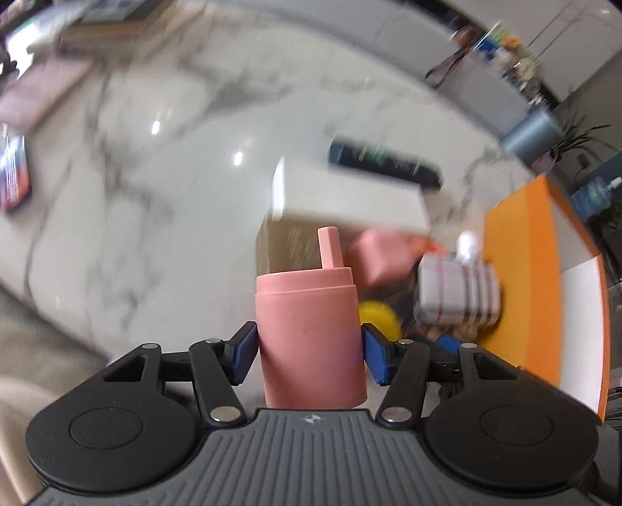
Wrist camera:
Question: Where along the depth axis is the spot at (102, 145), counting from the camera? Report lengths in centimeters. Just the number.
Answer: 22.0

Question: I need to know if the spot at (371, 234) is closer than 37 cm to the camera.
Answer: yes

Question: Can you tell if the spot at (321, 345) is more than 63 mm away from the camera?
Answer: yes

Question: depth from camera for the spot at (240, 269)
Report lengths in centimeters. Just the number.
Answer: 22.7

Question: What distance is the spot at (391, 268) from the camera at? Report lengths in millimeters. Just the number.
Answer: 223

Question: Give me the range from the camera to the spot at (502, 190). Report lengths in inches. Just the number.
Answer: 16.8

